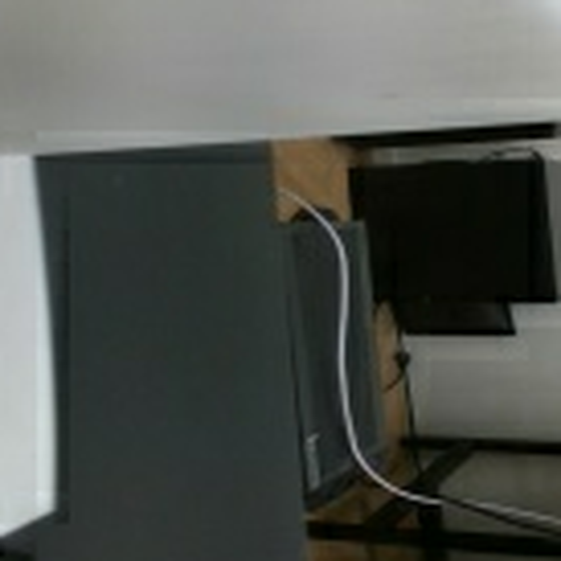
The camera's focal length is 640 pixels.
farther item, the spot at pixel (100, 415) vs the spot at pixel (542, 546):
spot at pixel (542, 546)
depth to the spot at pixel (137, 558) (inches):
9.7
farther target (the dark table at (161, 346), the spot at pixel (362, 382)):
spot at pixel (362, 382)
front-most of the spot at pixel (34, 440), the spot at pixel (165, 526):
spot at pixel (34, 440)
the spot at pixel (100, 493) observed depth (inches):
9.2
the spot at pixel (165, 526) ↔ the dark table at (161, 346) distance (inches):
2.7
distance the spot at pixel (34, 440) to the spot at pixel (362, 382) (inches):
38.3
